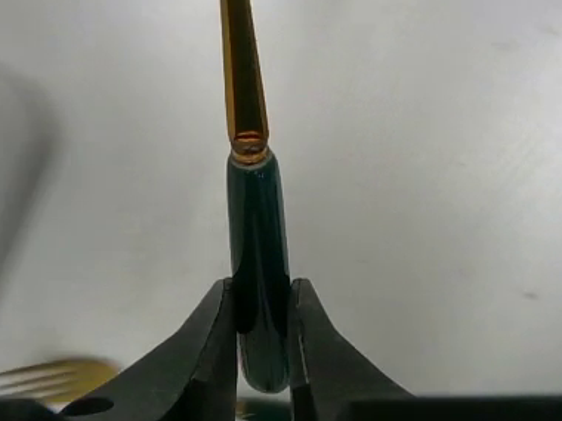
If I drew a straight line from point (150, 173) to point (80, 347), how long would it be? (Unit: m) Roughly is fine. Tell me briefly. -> Estimated: 0.09 meters.
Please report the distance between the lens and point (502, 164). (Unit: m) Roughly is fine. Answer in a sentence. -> I'd estimate 0.21 meters.
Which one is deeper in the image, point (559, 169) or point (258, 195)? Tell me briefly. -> Looks like point (559, 169).
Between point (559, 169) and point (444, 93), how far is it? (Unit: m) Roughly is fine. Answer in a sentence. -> It comes to 0.05 meters.
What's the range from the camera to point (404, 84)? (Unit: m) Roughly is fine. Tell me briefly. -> 0.21 meters, roughly.
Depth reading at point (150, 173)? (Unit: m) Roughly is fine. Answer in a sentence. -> It's 0.22 meters away.
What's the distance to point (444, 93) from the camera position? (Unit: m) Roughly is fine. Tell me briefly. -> 0.21 meters.
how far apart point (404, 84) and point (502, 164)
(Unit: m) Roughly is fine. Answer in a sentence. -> My estimate is 0.05 meters.
